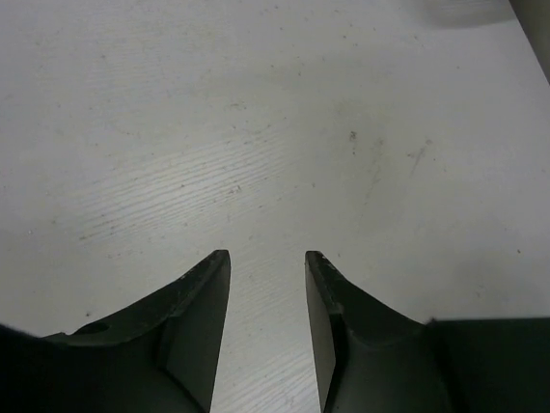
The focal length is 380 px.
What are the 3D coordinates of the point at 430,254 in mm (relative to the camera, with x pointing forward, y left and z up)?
(364, -152, -47)

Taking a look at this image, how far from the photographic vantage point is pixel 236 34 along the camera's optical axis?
0.332 m

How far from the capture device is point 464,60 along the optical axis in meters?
0.462

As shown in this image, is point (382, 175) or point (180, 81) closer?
point (180, 81)

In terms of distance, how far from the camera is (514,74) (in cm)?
50.2

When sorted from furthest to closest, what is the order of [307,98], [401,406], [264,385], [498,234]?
[498,234]
[307,98]
[264,385]
[401,406]

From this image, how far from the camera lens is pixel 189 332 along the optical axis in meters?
0.088

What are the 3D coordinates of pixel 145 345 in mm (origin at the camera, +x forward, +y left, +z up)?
(61, 21, -23)

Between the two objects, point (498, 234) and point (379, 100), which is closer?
point (379, 100)

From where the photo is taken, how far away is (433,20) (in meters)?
0.456

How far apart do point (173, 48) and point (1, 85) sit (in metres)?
0.122

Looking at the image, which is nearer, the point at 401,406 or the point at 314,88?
the point at 401,406

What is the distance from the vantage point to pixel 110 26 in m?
0.286

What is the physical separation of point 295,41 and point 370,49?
0.294ft

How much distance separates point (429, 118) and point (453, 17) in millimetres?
164

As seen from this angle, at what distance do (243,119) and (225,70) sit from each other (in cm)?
4.4

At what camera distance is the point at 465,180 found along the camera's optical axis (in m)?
0.411

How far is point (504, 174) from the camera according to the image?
44.2 centimetres

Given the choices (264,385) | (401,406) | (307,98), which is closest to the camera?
(401,406)

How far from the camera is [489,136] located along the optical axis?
447mm

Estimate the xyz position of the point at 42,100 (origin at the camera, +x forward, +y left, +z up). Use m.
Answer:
(0.254, 0.156, 0.071)

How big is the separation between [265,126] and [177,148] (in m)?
0.079

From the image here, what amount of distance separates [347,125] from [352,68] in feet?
0.219
